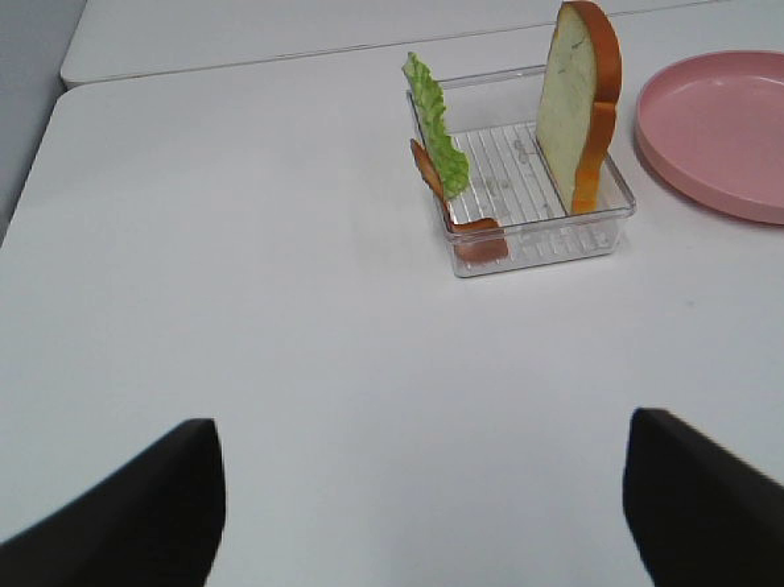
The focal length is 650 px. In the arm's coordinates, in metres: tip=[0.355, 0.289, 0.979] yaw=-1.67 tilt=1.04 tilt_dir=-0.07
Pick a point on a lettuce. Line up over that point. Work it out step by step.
Lettuce: at (450, 161)
Going straight down, the gripper lands: below the image
Offset right in the image ≈ 0.019 m
Offset up in the image ≈ 0.348 m
Image right, in the arm's axes = (cos(yaw), sin(yaw)) = (cos(-1.67), sin(-1.67)) = (-0.099, -0.995)
Image up, in the arm's axes = (-sin(yaw), cos(yaw)) = (0.995, -0.099)
Move = offset right * image right + offset up * image up = 0.019 * (-0.099, -0.995) + 0.348 * (0.995, -0.099) = (0.344, -0.053) m
New position = tip + move = (0.355, 0.289) + (0.344, -0.053) = (0.699, 0.236) m
Length of the move = sqrt(0.344^2 + (-0.053)^2) = 0.348 m
Lined up before moving (within 0.02 m)? 0.348 >= 0.02, so no
